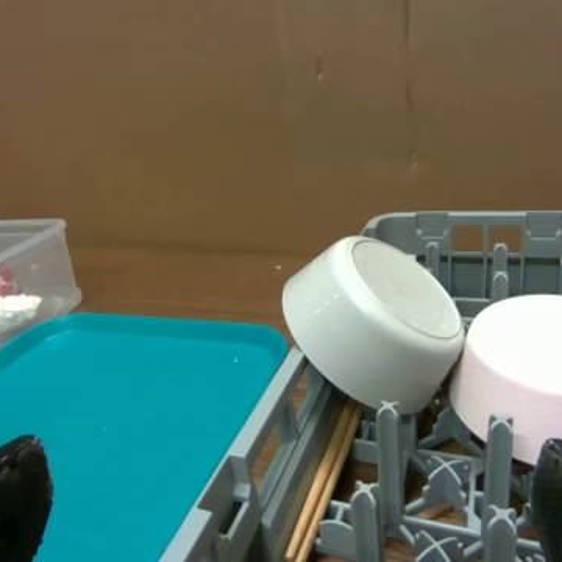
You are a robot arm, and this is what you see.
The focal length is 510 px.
In the comparison of the wooden stick at pixel (327,461) and the grey dish rack at pixel (239,522), the gripper's nearest is the grey dish rack.
The bowl at pixel (372,314) is located 17.8 cm from the end effector's fingertips.
